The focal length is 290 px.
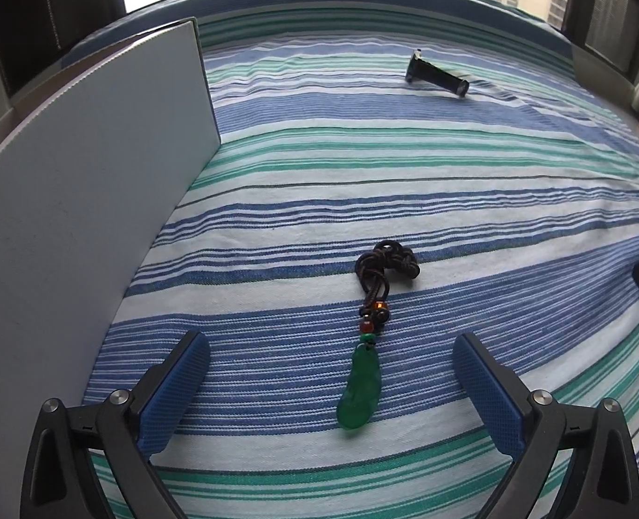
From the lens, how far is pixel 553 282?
0.390 ft

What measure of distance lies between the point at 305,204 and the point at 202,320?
0.079m

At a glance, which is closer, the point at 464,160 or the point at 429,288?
the point at 429,288

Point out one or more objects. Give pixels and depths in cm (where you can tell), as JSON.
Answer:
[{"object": "black jewelry holder", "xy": [436, 74], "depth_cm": 22.9}, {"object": "striped cloth", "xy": [473, 170], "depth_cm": 16.9}, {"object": "white board", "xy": [77, 207]}, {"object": "dark knotted cord", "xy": [387, 263]}, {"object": "green jade pendant", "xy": [360, 389], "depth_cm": 9.2}]

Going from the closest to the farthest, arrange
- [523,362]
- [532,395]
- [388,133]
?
[532,395]
[523,362]
[388,133]

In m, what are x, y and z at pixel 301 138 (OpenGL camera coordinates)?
(-0.013, 0.083, -0.186)

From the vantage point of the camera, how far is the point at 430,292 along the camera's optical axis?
120 millimetres

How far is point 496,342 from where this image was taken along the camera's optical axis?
0.344 ft

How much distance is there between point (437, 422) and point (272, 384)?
64mm

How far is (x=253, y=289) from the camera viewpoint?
0.123m

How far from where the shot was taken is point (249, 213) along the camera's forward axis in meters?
0.147

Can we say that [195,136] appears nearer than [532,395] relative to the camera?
No

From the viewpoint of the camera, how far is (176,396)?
0.078m

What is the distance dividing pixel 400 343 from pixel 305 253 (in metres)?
0.058

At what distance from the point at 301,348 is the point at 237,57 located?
40.2 centimetres

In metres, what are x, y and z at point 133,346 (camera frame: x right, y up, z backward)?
(-0.085, -0.039, -0.106)

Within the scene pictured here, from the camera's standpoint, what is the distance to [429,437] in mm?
86

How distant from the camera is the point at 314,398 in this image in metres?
0.098
